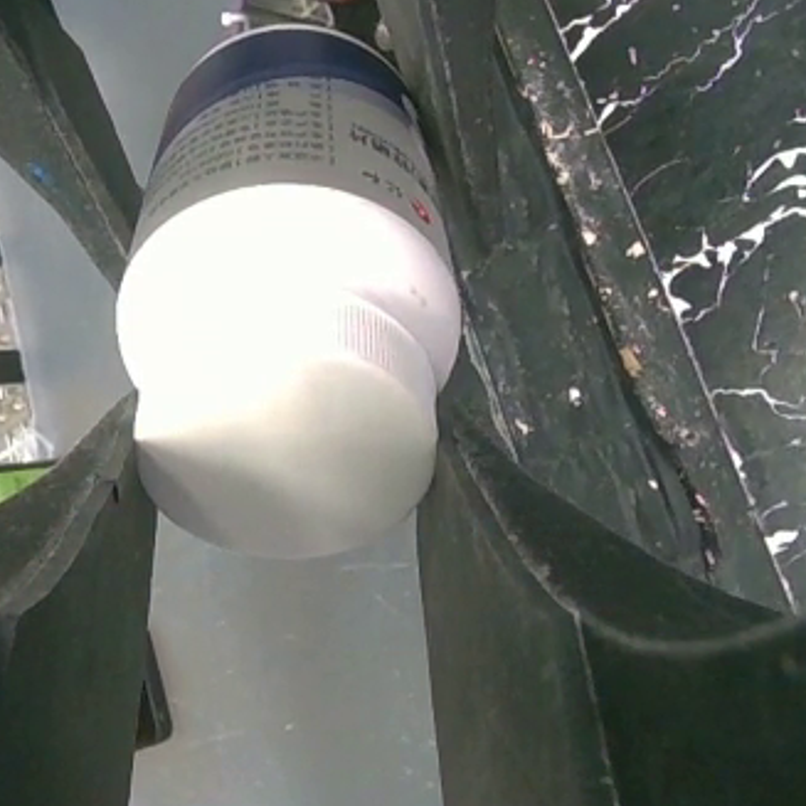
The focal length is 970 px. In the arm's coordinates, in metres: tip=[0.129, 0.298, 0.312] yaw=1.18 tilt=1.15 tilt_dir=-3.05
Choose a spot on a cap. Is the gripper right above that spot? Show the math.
Cap: pixel (287, 422)
Spot straight below the gripper: (292, 414)
Error right in the image ≈ 0.022 m
Error up in the image ≈ 0.000 m
Image right, in the arm's axes = (cos(yaw), sin(yaw)) = (cos(1.18), sin(1.18)) = (0.381, 0.925)
Image up, in the arm's axes = (-sin(yaw), cos(yaw)) = (-0.925, 0.381)
Move = error right · image right + error up · image up = 0.022 · (0.381, 0.925) + 0.000 · (-0.925, 0.381) = (0.008, 0.020) m
Target = tip + move = (0.129, 0.298) + (0.008, 0.020) = (0.137, 0.318) m
Length of the move = √(0.008² + 0.020²) = 0.022 m
Lined up (within 0.02 m)? 0.022 ≥ 0.02, so no
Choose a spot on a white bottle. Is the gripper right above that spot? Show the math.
White bottle: pixel (287, 319)
Spot straight below the gripper: (292, 414)
Error right in the image ≈ 0.024 m
Error up in the image ≈ 0.013 m
Image right, in the arm's axes = (cos(yaw), sin(yaw)) = (cos(1.18), sin(1.18)) = (0.381, 0.925)
Image up, in the arm's axes = (-sin(yaw), cos(yaw)) = (-0.925, 0.381)
Move = error right · image right + error up · image up = 0.024 · (0.381, 0.925) + 0.013 · (-0.925, 0.381) = (-0.003, 0.027) m
Target = tip + move = (0.129, 0.298) + (-0.003, 0.027) = (0.126, 0.325) m
Length of the move = √((-0.003)² + 0.027²) = 0.027 m
Lined up (within 0.02 m)? 0.027 ≥ 0.02, so no
